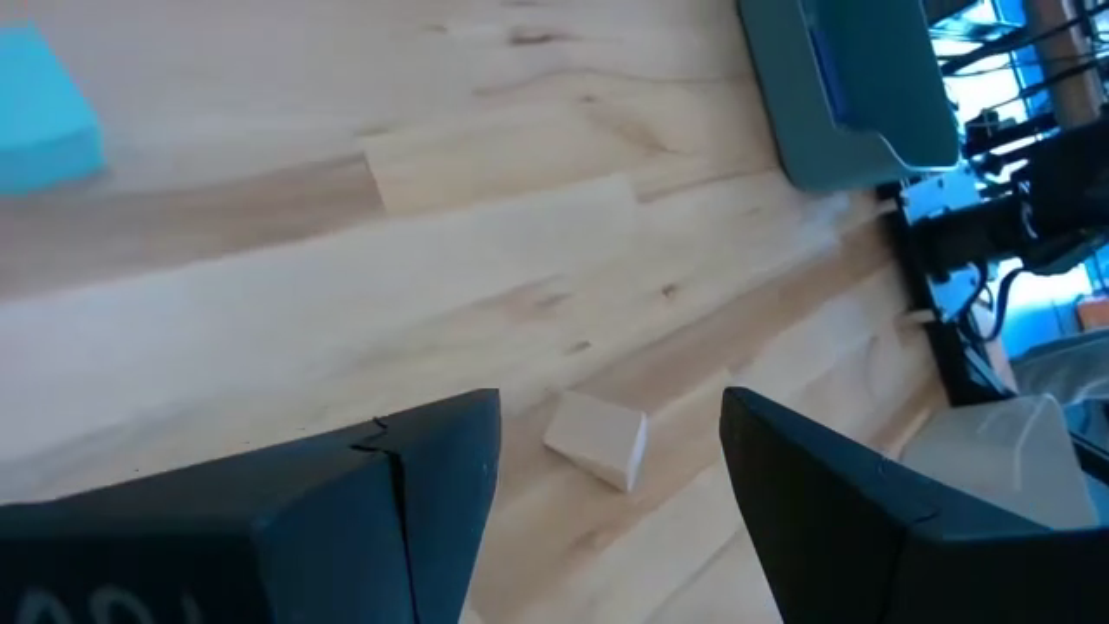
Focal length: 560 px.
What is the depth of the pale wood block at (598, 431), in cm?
24.8
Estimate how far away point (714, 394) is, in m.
0.33
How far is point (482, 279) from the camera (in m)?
0.25
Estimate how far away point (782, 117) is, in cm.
40.9
